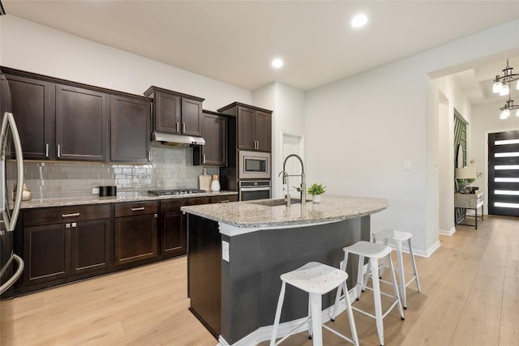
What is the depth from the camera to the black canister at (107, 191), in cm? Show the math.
Edges: (98, 191), (116, 190)
Actual span across the view ≈ 24.2 cm
Apparent span = √((116 − 98)² + (191 − 190)²) = 18 px
Focal length ≈ 240 px
Distance from the camera = focal length × actual span ÷ apparent span = 240 × 24.2 ÷ 18 = 322.7 cm
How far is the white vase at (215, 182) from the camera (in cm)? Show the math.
Edges: (215, 174), (215, 192)
Actual span across the view ≈ 31.1 cm
Apparent span = 192 − 174 = 18 px
Distance from the camera = focal length × actual span ÷ apparent span = 240 × 31.1 ÷ 18 = 414.7 cm
